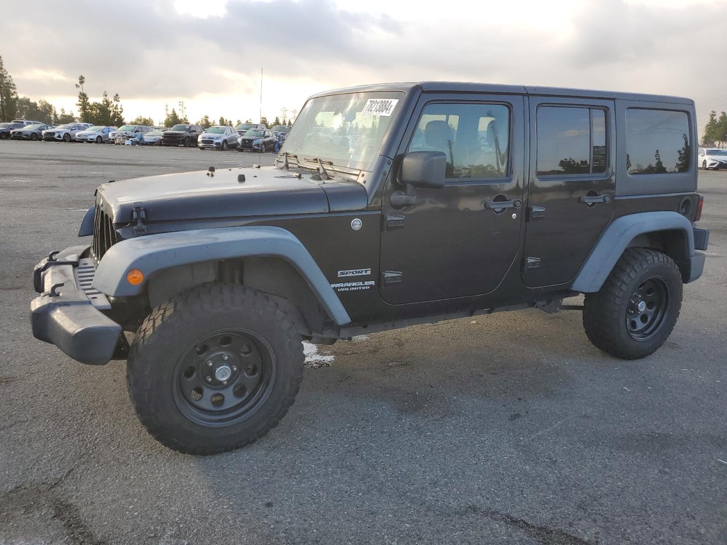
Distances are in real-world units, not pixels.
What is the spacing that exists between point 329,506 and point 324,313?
1127mm

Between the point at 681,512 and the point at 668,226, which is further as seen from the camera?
the point at 668,226

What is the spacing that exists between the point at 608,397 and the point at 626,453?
751 millimetres

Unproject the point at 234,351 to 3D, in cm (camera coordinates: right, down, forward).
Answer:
(-68, 42, 316)

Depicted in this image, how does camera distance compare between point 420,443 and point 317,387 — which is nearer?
point 420,443

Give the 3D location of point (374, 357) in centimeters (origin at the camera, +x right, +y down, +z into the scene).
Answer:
(8, 64, 452)

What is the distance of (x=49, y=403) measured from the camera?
3529mm

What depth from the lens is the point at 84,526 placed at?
252 cm

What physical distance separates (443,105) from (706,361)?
297 centimetres

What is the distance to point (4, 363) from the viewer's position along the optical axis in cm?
404

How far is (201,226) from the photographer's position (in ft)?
10.1

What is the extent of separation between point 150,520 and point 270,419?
31.7 inches

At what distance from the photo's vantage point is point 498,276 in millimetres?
3965

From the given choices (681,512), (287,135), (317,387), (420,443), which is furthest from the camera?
(287,135)

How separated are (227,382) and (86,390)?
116cm

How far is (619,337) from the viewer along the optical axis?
446 centimetres

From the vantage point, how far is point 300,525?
259cm

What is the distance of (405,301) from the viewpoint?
3.66 metres

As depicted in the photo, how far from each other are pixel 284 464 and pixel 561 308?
8.68 feet

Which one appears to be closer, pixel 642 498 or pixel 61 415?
pixel 642 498

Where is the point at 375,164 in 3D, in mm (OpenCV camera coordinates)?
(70, -614, 3420)

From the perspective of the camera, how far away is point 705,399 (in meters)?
4.00

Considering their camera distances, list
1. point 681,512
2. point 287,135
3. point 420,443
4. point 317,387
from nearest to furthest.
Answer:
point 681,512 < point 420,443 < point 317,387 < point 287,135
